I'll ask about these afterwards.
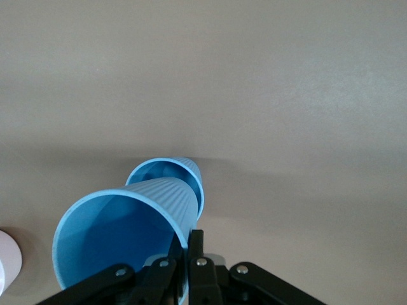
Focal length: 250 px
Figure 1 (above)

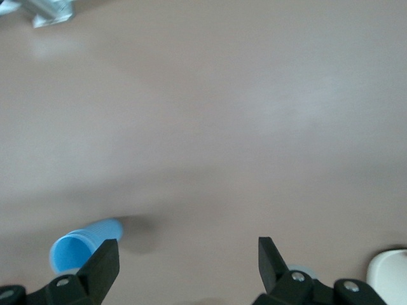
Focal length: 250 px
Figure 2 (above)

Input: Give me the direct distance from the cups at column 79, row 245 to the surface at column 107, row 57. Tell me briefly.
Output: Just about 0.376 m.
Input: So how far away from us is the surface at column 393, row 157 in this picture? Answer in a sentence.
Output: It's 0.468 m away.
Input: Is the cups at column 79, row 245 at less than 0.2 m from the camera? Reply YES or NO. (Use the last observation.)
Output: NO
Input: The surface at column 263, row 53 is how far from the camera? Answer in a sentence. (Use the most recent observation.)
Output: The depth is 0.479 m.
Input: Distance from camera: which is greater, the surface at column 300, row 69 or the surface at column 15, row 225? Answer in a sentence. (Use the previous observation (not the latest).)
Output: The surface at column 15, row 225 is farther.
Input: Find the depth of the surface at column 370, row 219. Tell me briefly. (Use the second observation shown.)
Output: Estimated at 0.480 m.
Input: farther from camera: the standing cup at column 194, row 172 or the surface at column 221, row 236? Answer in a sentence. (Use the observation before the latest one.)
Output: The surface at column 221, row 236, it's more distant.
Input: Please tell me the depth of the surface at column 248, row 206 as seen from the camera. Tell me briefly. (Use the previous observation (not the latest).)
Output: Maybe 0.356 m.
